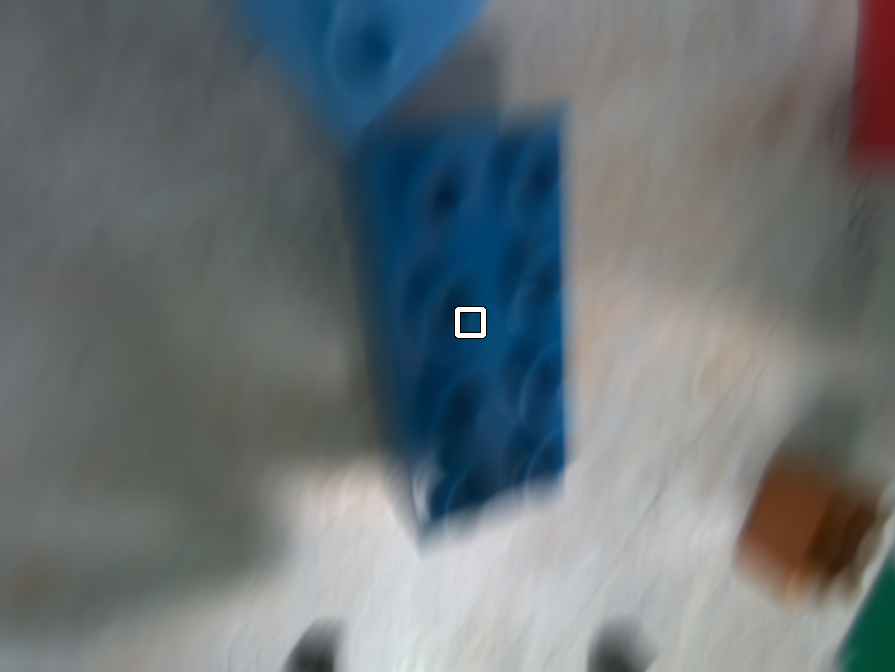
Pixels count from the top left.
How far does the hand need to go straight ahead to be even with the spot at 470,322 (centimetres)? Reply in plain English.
About 1.4 cm.
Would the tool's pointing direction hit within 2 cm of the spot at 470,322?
no
